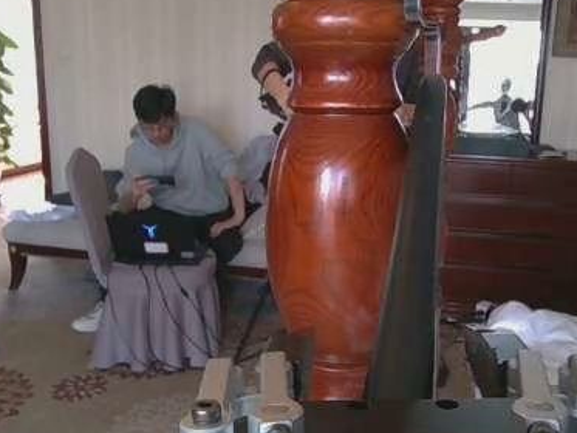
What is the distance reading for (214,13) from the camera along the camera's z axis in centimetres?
368.9

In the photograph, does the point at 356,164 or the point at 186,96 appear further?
the point at 186,96

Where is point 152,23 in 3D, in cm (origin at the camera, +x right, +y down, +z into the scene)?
(-82.1, -117.7, 380.9)

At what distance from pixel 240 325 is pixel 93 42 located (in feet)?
6.83

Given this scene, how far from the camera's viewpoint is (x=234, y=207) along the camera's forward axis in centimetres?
311.4

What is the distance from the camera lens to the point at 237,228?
3.10 m

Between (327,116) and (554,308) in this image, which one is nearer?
(327,116)

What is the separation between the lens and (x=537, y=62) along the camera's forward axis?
320.2 centimetres

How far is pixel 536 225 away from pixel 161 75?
2.40m

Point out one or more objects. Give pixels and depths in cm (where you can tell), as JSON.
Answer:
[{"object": "slim black clothes hanger", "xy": [412, 231]}, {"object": "red wooden coat stand", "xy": [341, 138], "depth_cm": 29.7}]

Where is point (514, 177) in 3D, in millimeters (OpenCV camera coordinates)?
(1138, -199, 2966)

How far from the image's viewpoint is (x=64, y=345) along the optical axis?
9.507ft

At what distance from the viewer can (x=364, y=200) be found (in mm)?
292

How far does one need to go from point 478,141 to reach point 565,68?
634 mm

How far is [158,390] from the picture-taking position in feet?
8.24

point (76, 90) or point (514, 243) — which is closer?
point (514, 243)

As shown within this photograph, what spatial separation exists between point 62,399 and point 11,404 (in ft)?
0.59

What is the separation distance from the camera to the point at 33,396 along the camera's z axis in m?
2.47
